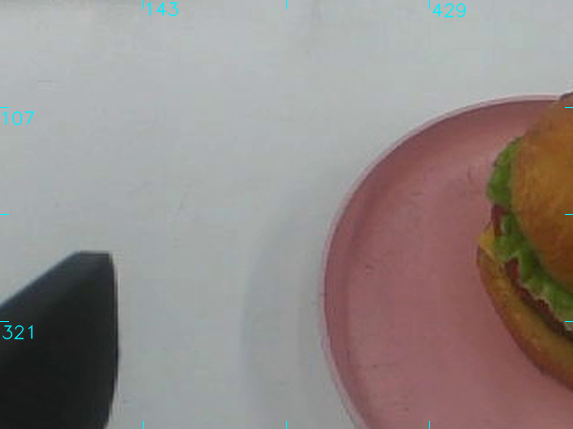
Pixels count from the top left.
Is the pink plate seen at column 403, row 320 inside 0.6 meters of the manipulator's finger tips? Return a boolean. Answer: True
